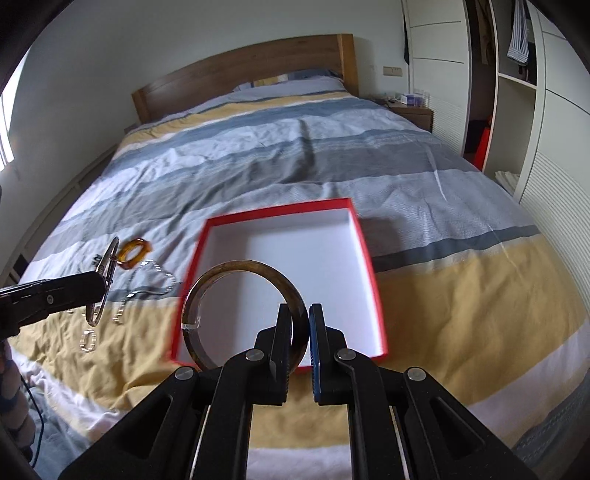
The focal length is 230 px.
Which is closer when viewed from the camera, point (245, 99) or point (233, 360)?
point (233, 360)

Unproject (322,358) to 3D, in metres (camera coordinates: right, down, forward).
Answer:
(0.009, 0.041, 0.080)

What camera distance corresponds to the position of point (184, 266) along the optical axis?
307 millimetres

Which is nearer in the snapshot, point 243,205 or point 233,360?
point 233,360

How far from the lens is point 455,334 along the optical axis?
0.599ft

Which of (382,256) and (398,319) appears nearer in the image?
(398,319)

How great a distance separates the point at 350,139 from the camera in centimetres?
54.0

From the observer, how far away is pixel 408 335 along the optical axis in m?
0.198

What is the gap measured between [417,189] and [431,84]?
1546 millimetres

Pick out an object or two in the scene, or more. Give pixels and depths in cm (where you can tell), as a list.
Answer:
- thick brown bangle (236, 268)
- silver bangle (109, 266)
- headboard (240, 74): 129.0 cm

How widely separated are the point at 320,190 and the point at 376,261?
168mm

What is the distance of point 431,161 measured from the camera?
0.404 metres

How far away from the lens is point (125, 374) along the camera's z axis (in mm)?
197

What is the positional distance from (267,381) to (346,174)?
0.401 m

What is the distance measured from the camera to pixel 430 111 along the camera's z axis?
1.235 metres

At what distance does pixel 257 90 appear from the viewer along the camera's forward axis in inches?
47.88

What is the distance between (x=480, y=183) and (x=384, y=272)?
1.061 feet

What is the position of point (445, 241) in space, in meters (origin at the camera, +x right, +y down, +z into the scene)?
(0.192, -0.014, 0.256)
